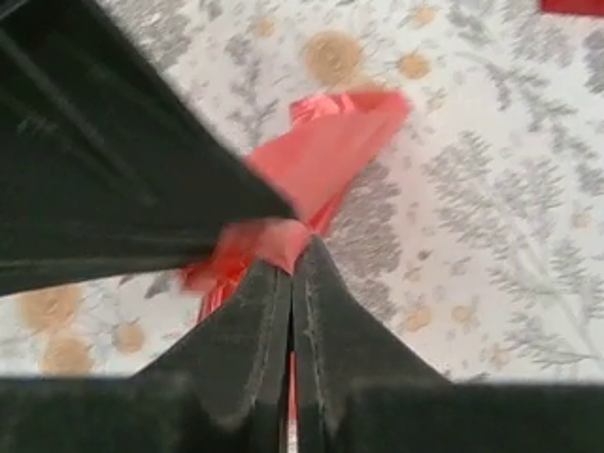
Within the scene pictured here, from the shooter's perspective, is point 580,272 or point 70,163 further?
point 580,272

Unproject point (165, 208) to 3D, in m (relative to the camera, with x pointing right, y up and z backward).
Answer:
(-0.029, 0.004, -0.160)

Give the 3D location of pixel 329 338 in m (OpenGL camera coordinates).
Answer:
(0.003, -0.014, -0.094)

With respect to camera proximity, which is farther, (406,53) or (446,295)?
(406,53)

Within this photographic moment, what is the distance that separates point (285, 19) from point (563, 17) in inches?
7.48

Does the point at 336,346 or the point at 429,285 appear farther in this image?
the point at 429,285

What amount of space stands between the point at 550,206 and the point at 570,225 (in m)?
0.017

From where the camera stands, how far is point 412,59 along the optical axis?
49.1 cm

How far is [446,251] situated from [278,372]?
0.388 meters

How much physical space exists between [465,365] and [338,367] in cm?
37.9

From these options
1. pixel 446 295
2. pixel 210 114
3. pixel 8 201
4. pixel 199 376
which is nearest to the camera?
pixel 199 376

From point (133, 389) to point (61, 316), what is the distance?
45.1 cm

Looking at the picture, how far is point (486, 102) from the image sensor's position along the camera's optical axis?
483 mm

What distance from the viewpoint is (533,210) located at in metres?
0.465

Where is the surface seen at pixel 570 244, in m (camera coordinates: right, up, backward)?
(0.166, -0.011, -0.460)

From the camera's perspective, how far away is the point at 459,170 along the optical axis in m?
0.473

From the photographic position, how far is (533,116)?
18.88 inches

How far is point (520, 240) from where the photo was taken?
461mm

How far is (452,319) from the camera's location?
1.484 feet

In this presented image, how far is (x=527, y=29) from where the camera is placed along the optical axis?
1.618 feet

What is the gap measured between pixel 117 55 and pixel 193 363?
0.327 ft

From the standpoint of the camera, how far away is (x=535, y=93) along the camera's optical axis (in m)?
0.483

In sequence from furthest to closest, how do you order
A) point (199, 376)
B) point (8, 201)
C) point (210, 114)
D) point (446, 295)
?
1. point (210, 114)
2. point (446, 295)
3. point (8, 201)
4. point (199, 376)
